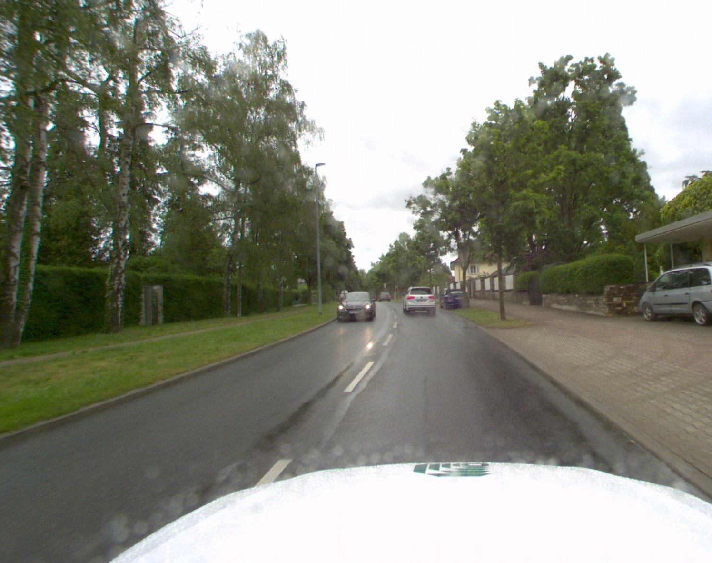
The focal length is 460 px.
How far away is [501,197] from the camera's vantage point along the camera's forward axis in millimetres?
18198

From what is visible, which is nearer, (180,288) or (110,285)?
(110,285)

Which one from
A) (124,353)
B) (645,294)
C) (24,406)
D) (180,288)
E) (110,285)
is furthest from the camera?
(180,288)

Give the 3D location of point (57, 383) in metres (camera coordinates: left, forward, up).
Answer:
(4.36, 7.99, -1.53)

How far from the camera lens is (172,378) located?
8.76 m

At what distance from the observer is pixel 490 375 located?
7648mm

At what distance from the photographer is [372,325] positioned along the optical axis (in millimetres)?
19314

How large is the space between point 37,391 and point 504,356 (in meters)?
7.93

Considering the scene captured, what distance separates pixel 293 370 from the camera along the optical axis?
30.8 feet

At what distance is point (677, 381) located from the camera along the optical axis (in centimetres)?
565

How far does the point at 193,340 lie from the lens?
45.7 feet

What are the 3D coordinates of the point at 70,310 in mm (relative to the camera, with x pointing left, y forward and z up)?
(10413, 19889, -1088)

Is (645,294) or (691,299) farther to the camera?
(645,294)

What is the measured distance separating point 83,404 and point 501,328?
12357mm

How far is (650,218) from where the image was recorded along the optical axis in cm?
3815

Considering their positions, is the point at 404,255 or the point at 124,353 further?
the point at 404,255

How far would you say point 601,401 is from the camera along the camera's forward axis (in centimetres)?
535

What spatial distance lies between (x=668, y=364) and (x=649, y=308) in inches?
357

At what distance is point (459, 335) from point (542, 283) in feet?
44.8

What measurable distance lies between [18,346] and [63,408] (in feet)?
31.5

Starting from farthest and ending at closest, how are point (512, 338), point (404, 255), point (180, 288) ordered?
point (404, 255)
point (180, 288)
point (512, 338)

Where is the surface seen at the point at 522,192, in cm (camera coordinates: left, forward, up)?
(-612, 1594, 320)

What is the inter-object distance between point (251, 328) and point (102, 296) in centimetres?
780
